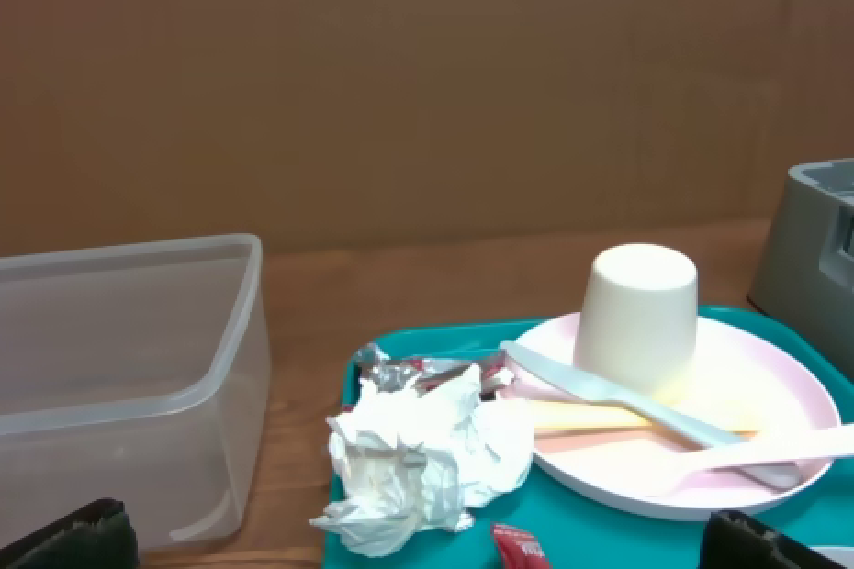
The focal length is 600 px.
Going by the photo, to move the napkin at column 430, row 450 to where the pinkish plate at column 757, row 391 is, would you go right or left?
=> right
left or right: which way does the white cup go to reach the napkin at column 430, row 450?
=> left
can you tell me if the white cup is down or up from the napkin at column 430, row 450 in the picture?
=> up
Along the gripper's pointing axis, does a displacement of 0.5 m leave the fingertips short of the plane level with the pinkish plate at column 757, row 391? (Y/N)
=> N
